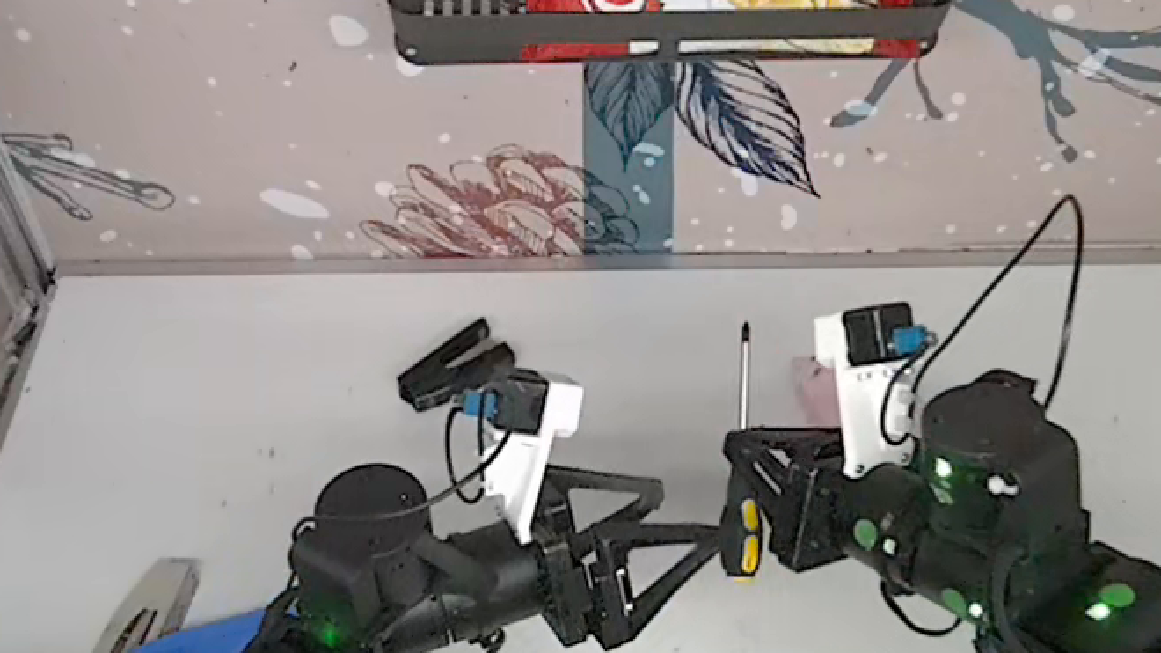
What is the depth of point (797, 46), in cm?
91.9
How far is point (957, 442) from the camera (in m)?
0.60
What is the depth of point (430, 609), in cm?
68.6
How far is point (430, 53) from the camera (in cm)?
93.4
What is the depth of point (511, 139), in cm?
118.5
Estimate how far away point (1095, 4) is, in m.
1.08
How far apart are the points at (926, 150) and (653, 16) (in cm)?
40.0
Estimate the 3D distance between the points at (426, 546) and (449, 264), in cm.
67.1
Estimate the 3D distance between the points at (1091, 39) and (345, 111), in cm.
65.3
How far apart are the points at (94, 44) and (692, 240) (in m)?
0.57
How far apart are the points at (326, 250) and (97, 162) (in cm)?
22.5
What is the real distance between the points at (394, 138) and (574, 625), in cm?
62.3
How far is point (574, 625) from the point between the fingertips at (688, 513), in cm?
10.7
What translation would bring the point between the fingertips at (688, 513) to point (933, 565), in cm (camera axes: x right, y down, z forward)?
11.6, 1.6, -10.1
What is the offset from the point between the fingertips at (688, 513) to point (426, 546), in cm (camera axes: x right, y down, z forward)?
-13.9, 0.3, -12.4
